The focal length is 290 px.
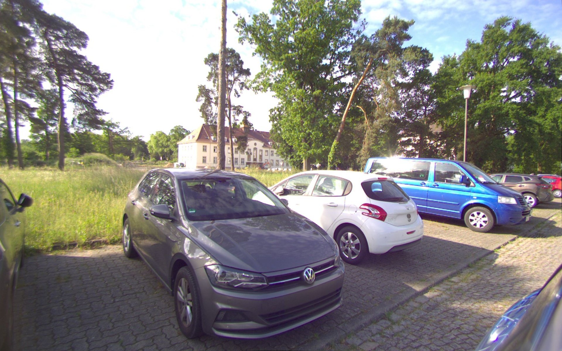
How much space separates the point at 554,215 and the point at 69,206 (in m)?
16.2

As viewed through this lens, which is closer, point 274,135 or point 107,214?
point 107,214

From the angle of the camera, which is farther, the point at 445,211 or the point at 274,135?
the point at 274,135

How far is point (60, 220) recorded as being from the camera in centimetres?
551

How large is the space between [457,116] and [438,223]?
53.1 metres

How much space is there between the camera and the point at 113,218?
614 cm

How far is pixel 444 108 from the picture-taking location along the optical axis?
144ft

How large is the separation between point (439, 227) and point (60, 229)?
886 centimetres

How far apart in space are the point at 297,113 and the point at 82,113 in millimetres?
28692

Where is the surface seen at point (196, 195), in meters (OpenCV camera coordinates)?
(-1.42, 0.40, 5.15)

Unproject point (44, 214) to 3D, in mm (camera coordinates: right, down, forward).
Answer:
(-4843, 844, 6054)

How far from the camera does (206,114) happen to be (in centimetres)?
5025

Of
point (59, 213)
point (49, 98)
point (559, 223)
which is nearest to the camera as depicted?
point (59, 213)

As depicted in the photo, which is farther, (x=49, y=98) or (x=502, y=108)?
(x=502, y=108)

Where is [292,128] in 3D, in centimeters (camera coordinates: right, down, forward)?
(216, -604, 4153)

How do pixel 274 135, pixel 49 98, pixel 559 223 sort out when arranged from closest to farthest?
1. pixel 559 223
2. pixel 49 98
3. pixel 274 135

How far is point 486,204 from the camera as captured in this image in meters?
8.08

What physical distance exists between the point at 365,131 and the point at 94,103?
123 ft

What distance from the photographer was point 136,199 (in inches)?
173

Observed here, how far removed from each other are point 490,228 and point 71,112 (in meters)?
46.7

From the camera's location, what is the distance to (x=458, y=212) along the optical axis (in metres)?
8.25

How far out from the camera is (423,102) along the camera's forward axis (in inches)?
1894

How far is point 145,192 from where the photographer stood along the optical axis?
14.1ft
